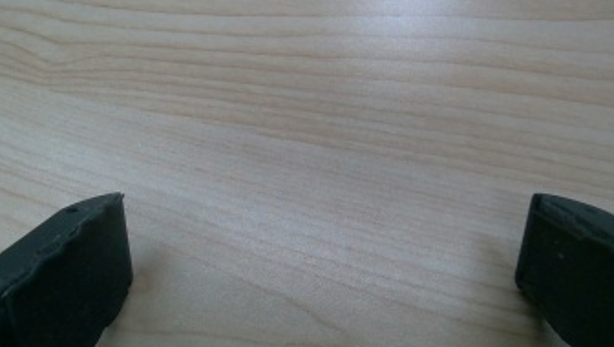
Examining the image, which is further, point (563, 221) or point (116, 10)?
point (116, 10)

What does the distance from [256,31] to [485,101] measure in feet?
0.250

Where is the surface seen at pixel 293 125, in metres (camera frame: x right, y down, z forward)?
(-0.004, -0.014, 0.117)

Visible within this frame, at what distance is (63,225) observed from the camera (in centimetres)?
6.6

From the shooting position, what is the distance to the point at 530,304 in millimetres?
95

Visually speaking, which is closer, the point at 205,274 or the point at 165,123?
the point at 205,274

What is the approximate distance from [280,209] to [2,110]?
90 mm

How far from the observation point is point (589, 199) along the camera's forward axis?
109mm

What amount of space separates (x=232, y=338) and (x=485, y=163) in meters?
0.082

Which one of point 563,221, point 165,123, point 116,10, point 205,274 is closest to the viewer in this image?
point 563,221

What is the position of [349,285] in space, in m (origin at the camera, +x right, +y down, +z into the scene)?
(0.010, 0.027, 0.096)

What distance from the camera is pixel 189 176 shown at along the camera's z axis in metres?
0.108

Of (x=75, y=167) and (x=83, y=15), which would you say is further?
(x=83, y=15)

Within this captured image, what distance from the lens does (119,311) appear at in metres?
0.090

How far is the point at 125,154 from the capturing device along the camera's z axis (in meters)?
0.110

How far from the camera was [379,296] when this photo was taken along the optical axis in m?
0.095

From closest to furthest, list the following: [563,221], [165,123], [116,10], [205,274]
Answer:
[563,221], [205,274], [165,123], [116,10]

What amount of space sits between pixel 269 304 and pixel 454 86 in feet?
0.281

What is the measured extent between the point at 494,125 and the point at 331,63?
0.172ft

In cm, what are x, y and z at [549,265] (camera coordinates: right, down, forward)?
(4.6, 1.8, 7.7)

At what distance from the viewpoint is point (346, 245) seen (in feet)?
0.329

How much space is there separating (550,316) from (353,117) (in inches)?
2.71

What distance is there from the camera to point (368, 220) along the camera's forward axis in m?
0.104
